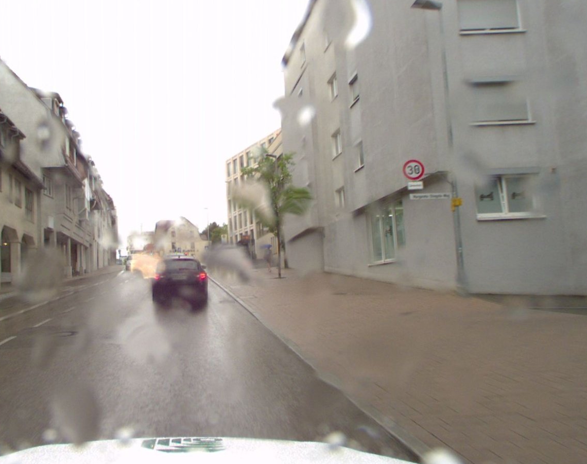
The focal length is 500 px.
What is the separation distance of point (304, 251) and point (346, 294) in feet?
51.6

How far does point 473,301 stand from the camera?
13.8m

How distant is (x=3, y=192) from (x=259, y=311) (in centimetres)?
1775

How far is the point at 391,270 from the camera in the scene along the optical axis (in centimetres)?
1971

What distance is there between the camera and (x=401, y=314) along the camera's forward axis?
39.0 feet

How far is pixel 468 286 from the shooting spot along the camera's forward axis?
15436 mm

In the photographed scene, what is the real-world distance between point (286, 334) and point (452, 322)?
10.6 feet

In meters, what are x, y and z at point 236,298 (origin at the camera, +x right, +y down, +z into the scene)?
(-1.94, 2.15, 16.24)

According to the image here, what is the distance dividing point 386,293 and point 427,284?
189 cm

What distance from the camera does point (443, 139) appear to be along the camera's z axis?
15.8 metres

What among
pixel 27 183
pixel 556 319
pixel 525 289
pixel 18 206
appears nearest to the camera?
pixel 556 319

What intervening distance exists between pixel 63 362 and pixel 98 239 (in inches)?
1864

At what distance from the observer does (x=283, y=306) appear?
44.3 ft

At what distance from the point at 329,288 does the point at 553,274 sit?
6416 mm

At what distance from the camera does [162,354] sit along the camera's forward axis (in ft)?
23.9

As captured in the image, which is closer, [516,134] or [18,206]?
[516,134]

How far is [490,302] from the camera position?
13.7m

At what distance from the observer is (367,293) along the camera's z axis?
16.2 metres

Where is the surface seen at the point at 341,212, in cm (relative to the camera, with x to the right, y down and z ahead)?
(199, -89, 2481)

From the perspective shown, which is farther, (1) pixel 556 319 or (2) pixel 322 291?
(2) pixel 322 291

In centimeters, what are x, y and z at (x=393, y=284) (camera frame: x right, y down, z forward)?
(322, 183, 1865)

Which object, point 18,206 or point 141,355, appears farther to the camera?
point 18,206

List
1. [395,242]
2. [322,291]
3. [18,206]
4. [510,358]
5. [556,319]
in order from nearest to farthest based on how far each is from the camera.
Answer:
1. [510,358]
2. [556,319]
3. [322,291]
4. [395,242]
5. [18,206]
